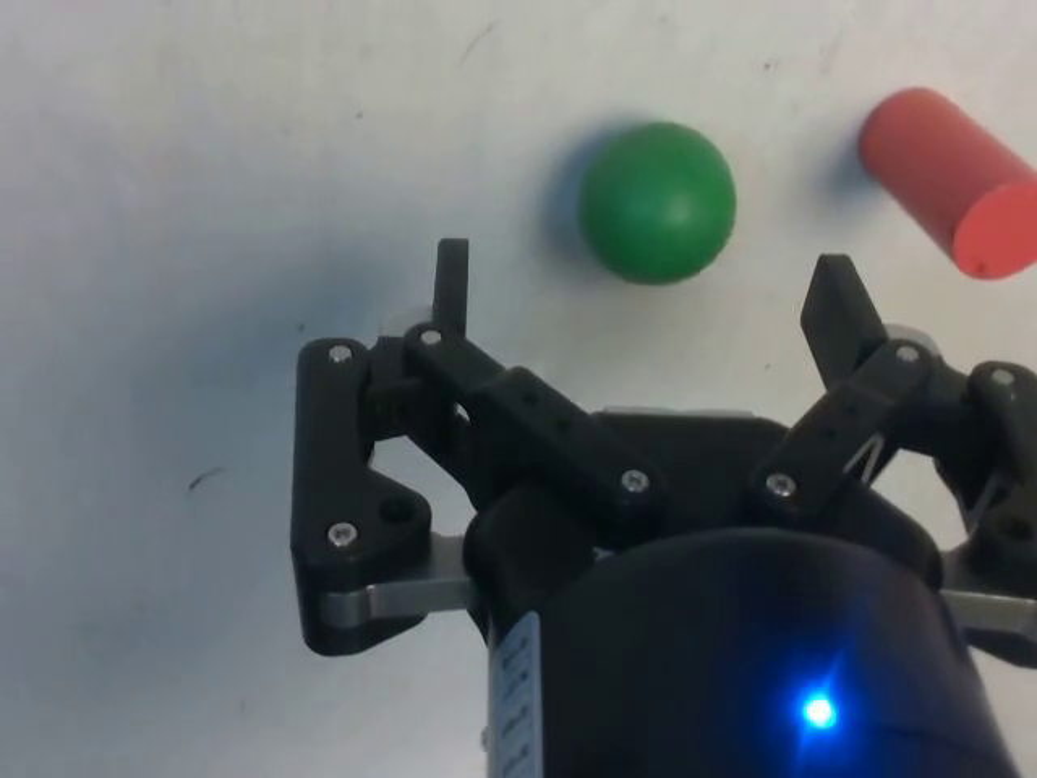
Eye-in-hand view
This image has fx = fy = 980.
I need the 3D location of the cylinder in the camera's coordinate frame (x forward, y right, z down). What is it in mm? (255, 110, -58)
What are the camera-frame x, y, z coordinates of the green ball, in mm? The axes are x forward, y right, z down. (258, 35, -53)
